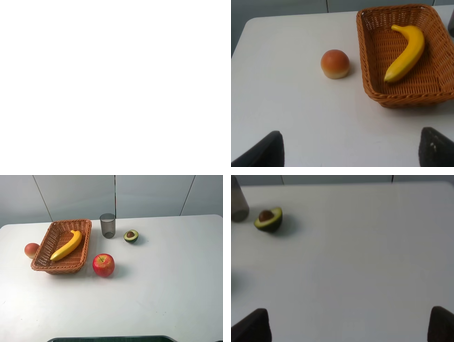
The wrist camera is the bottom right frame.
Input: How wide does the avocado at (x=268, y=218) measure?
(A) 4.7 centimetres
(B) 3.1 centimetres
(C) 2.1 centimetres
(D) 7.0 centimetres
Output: A
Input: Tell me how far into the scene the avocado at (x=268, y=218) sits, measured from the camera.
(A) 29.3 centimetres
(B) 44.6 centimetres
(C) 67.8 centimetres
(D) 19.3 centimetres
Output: B
